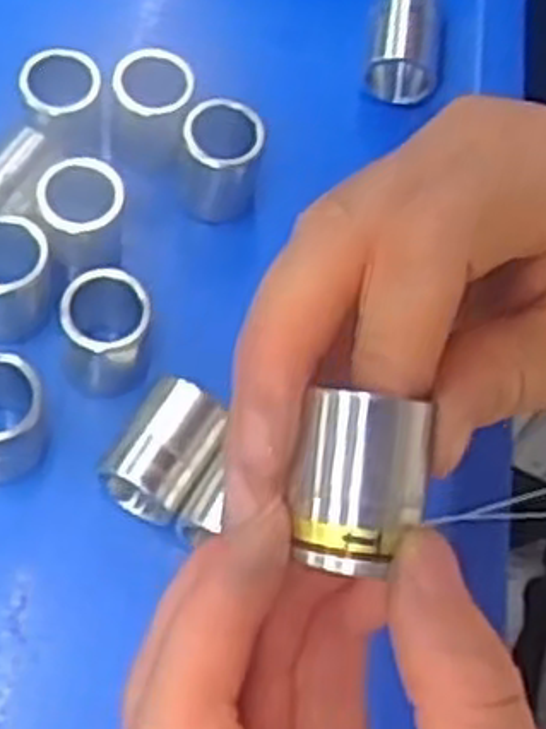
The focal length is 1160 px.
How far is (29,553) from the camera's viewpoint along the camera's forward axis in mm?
292

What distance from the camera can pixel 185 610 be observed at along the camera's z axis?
19.8cm

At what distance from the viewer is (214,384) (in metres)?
0.32

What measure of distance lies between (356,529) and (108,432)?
0.411 ft

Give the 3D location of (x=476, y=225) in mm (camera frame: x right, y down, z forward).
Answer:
(35, -25, 204)

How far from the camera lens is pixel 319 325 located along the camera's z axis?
0.20 meters

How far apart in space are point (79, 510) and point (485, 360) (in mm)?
126

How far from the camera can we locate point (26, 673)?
279 mm

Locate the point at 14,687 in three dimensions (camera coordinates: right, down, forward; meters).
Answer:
(-0.061, 0.075, 0.277)

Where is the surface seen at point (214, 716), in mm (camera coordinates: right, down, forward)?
(-10, 56, 192)

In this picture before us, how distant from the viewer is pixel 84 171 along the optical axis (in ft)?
1.00

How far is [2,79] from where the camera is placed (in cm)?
37.2

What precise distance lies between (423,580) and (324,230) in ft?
0.20

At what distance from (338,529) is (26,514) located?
12.4cm

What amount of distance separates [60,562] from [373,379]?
0.405 ft

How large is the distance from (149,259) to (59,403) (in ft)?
0.17

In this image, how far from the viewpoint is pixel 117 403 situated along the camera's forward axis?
0.31 m

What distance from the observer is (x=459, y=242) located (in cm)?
20.2
